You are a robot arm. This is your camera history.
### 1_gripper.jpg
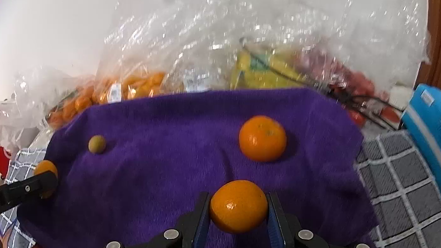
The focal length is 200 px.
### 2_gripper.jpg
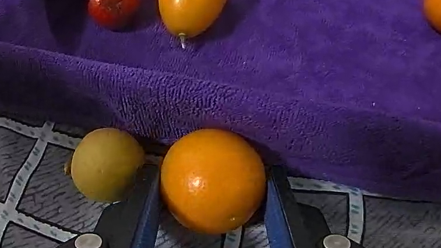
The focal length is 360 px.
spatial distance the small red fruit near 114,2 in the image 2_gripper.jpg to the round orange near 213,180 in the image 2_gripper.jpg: 9.7 centimeters
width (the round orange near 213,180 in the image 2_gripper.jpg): 3.2 centimeters
